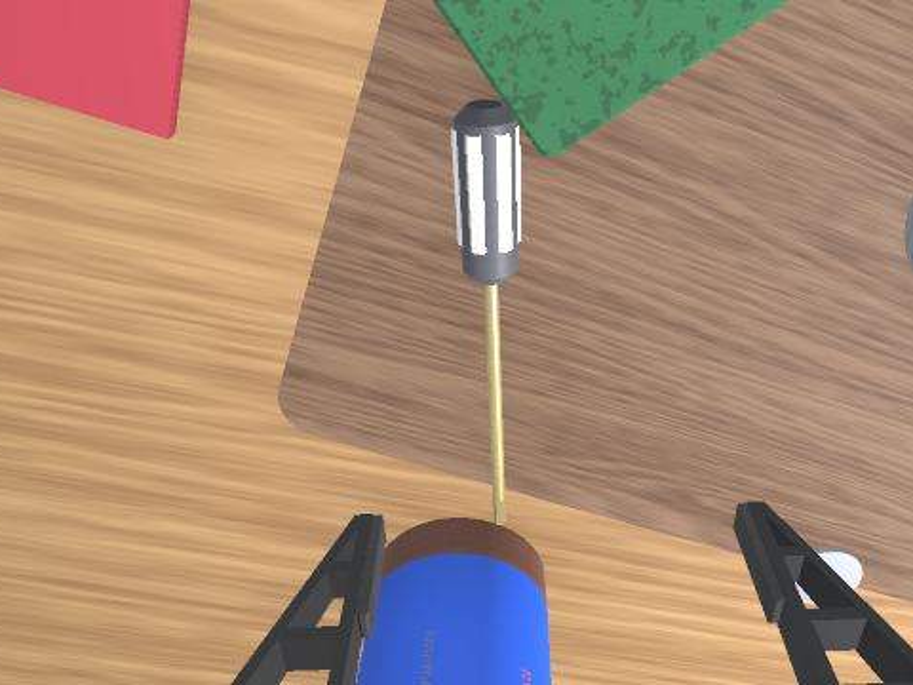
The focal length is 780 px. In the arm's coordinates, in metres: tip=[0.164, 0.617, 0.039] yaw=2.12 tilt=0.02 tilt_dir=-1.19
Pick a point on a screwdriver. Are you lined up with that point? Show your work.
Screwdriver: pixel (489, 236)
Going straight down, the gripper lands at: (541, 295)
Offset right in the picture ≈ -0.013 m
Offset up in the picture ≈ 0.024 m
Picture right, in the arm's axes = (cos(yaw), sin(yaw)) = (cos(2.12), sin(2.12)) = (-0.522, 0.853)
Picture up, in the arm's axes = (-sin(yaw), cos(yaw)) = (-0.853, -0.522)
Move = offset right × picture right + offset up × picture up = -0.013 × (-0.522, 0.853) + 0.024 × (-0.853, -0.522) = (-0.014, -0.024) m
Target = tip + move = (0.164, 0.617) + (-0.014, -0.024) = (0.150, 0.593) m
Distance to move = √((-0.014)² + (-0.024)²) = 0.028 m
Lined up (within 0.02 m)? 0.028 ≥ 0.02, so no
